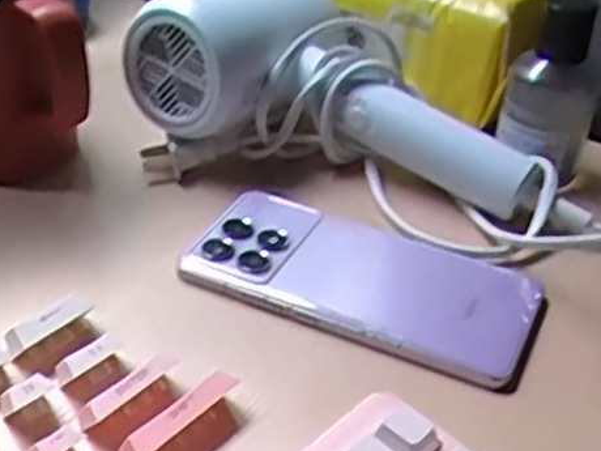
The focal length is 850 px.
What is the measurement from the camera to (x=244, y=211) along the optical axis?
1.364 feet

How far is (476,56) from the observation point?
1.510ft

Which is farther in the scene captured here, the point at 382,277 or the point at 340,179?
the point at 340,179

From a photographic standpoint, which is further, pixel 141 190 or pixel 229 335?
pixel 141 190

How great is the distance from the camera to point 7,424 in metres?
0.32

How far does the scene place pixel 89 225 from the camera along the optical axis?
422 mm

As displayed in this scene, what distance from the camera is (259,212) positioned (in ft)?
1.36

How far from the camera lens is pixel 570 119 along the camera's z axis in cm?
42.5

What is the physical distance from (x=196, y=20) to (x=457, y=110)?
15.7 cm

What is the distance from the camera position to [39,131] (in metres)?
0.41

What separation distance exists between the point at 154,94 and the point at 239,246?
4.26 inches

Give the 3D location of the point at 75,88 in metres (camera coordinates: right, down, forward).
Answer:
(-0.105, -0.064, 0.402)

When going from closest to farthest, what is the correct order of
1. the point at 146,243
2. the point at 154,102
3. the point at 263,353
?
the point at 263,353, the point at 146,243, the point at 154,102

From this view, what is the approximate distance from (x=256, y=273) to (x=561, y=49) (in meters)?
0.18

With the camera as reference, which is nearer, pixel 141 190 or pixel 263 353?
pixel 263 353

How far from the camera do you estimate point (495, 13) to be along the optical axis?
453 mm

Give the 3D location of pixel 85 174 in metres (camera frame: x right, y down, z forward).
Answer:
(-0.114, -0.027, 0.455)

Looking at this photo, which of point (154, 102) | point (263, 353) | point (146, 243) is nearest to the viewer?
point (263, 353)

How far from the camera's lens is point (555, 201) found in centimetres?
41.6

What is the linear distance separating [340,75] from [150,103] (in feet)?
0.33

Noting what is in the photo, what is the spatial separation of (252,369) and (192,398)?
0.05m

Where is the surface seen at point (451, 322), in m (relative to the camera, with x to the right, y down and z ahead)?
(0.066, 0.042, 0.372)

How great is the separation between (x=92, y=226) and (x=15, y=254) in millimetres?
38
